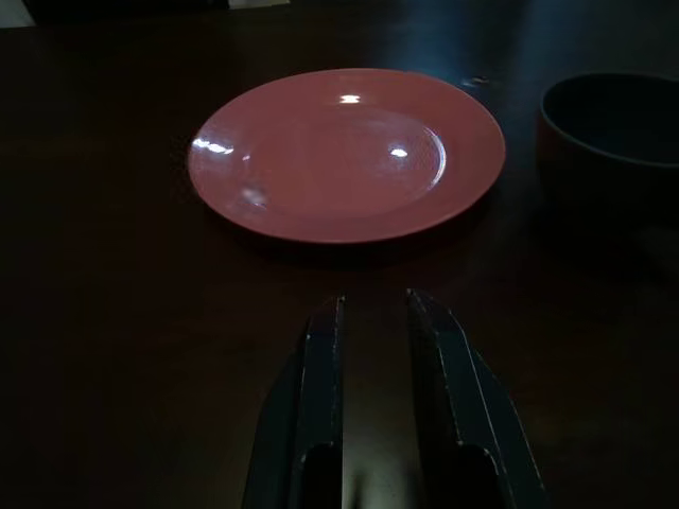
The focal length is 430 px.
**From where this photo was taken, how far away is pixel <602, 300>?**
About 8.5in from the camera.

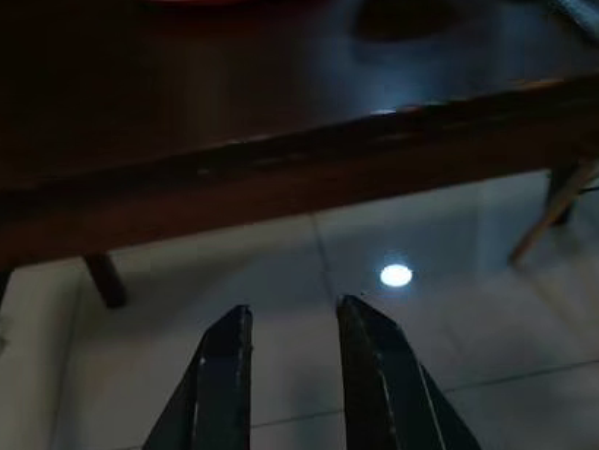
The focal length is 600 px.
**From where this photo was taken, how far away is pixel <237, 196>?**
About 13.8in from the camera.

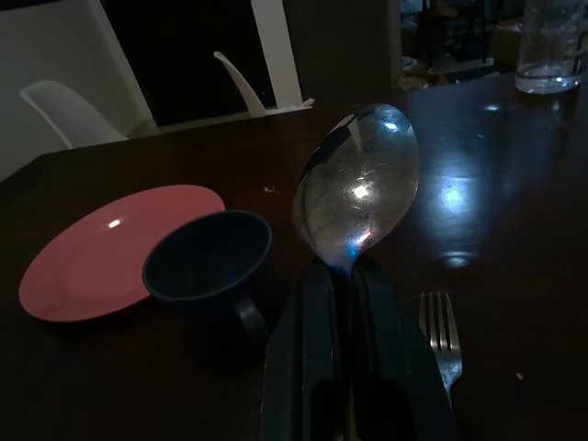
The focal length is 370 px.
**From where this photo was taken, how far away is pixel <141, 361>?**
About 10.9in from the camera.

